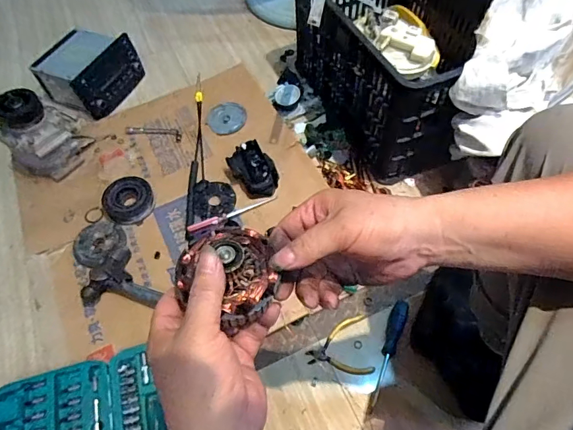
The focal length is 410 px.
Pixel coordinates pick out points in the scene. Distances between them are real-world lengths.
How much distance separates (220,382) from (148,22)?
136.7cm

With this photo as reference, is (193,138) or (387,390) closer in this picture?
(387,390)

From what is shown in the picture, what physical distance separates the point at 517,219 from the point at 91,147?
98.1cm

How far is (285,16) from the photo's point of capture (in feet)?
4.195

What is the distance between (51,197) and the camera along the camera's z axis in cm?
94.3

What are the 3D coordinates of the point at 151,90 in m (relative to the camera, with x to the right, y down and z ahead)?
(-0.377, -0.348, 1.153)

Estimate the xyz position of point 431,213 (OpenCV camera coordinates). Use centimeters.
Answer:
(10.7, -0.1, 30.6)

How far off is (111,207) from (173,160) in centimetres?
18.5

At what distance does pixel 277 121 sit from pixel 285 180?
0.203 metres

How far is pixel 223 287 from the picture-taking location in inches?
10.88

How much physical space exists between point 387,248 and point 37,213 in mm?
896

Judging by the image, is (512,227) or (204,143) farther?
(204,143)

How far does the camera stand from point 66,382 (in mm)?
712

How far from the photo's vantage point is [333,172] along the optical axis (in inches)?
37.68

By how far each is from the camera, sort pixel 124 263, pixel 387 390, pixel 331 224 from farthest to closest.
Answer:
pixel 124 263
pixel 387 390
pixel 331 224

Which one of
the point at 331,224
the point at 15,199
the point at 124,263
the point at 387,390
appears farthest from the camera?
the point at 15,199

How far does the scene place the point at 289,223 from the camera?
340 mm

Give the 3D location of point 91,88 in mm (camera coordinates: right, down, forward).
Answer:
(-482, -313, 1021)

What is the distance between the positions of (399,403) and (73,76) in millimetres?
1019

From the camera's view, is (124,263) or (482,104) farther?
(124,263)

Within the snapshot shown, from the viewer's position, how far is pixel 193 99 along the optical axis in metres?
1.081

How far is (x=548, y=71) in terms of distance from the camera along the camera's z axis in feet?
2.692

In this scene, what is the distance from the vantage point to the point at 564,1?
76.9 cm
